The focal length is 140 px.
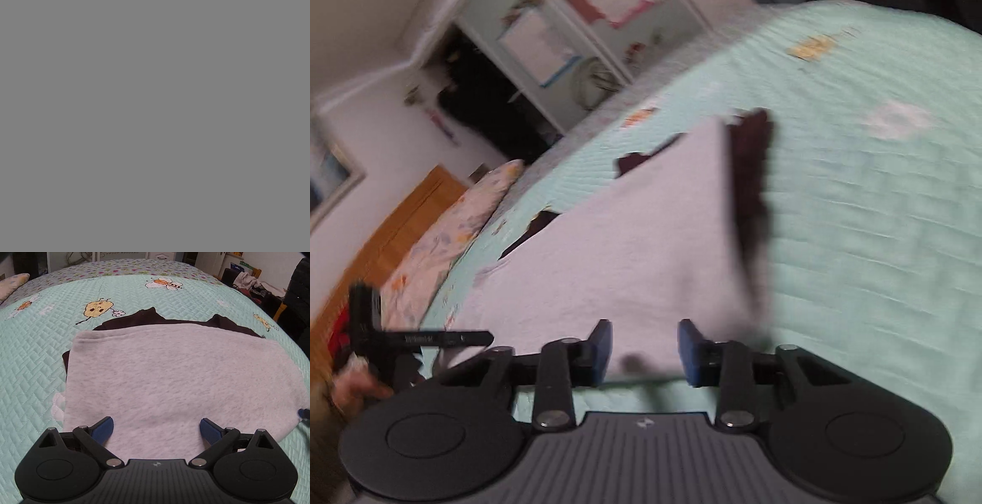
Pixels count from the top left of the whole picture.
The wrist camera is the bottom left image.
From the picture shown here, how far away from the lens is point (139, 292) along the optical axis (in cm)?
36.9

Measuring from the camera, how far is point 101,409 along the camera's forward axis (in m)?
0.14

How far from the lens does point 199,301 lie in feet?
1.27

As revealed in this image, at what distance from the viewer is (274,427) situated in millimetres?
150

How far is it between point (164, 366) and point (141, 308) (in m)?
0.21

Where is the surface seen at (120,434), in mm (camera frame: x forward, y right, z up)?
(133, -35, -47)

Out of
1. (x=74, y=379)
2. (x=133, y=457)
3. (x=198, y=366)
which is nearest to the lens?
(x=133, y=457)

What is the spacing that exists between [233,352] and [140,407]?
185 millimetres

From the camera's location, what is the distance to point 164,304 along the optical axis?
33.4cm

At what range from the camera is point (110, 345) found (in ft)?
0.60

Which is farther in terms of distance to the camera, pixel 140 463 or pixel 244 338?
pixel 244 338

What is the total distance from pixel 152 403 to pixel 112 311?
0.25 m

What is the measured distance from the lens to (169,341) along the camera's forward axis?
0.676 ft

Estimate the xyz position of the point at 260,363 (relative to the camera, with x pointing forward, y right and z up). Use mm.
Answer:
(223, 197, 43)

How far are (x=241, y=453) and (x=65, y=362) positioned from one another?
227mm

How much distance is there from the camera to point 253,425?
5.91 inches

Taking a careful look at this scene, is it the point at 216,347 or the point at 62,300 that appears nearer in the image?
the point at 216,347
